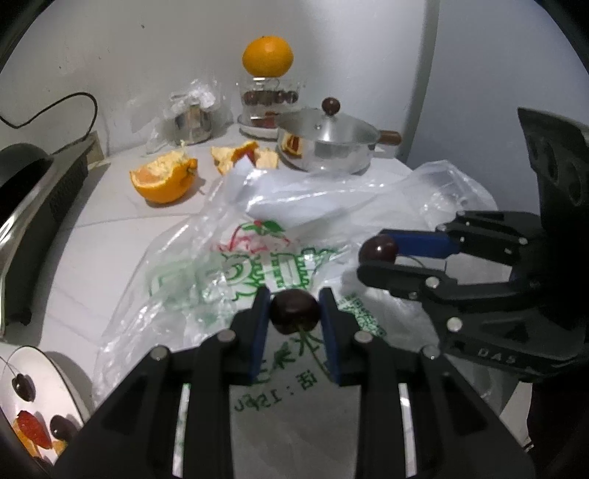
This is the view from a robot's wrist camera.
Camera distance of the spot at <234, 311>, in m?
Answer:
0.169 m
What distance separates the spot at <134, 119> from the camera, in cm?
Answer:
37.3 cm
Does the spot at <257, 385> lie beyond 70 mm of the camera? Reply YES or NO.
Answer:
YES
